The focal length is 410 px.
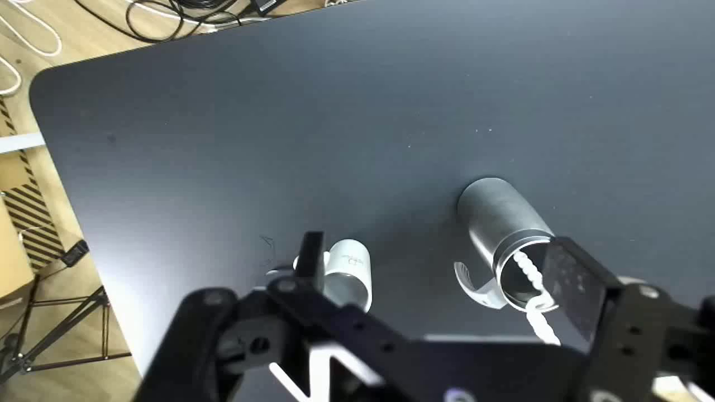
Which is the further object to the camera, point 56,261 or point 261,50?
point 56,261

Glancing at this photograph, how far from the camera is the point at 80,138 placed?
2.145ft

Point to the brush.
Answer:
(528,268)

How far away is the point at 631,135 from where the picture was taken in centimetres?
60.1

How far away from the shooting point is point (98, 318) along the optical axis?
1.608 metres

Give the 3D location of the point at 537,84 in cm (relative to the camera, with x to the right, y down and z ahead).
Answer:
(25.4, -17.0, 58.6)

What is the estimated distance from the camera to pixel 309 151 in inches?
25.05

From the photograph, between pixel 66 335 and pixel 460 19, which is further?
pixel 66 335

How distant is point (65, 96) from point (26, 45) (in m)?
1.046

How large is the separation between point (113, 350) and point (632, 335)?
6.304ft

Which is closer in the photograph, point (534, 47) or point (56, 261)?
point (534, 47)

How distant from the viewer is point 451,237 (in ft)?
2.189

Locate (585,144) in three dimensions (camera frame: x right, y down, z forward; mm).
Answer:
(335, -87, 609)

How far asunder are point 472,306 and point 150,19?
51.47 inches

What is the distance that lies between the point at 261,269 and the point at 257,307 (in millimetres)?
615

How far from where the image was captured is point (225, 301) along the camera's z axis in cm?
10.7

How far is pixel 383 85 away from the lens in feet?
1.967

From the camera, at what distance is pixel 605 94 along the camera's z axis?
0.585 meters
